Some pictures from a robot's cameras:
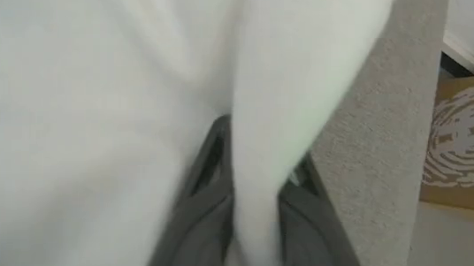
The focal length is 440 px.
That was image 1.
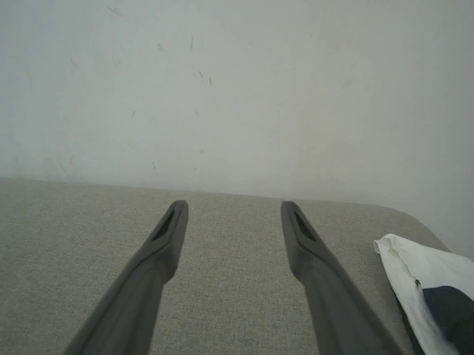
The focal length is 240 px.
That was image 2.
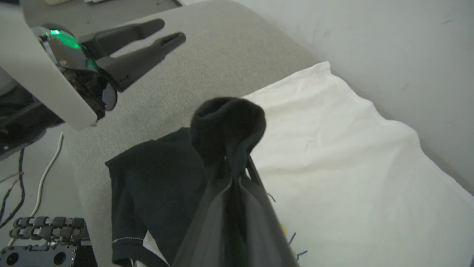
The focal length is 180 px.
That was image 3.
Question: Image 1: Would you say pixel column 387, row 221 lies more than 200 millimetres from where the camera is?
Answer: yep

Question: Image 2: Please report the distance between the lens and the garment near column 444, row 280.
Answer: roughly 242 millimetres

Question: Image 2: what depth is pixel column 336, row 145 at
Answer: roughly 519 millimetres

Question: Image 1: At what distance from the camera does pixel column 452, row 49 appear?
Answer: roughly 778 millimetres

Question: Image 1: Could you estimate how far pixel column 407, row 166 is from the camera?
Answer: roughly 277 millimetres

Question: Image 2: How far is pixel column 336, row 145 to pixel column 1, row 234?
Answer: roughly 587 millimetres

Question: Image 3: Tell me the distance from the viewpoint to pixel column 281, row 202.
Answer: roughly 196 millimetres

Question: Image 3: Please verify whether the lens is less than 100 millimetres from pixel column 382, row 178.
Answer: nope

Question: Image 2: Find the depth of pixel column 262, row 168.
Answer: roughly 567 millimetres

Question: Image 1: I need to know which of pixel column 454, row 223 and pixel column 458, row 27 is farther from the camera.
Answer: pixel column 454, row 223

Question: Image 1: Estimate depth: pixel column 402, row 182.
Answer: roughly 272 millimetres

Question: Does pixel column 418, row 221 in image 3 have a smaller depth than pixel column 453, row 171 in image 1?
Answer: yep

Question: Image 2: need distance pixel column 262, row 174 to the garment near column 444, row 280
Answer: roughly 381 millimetres

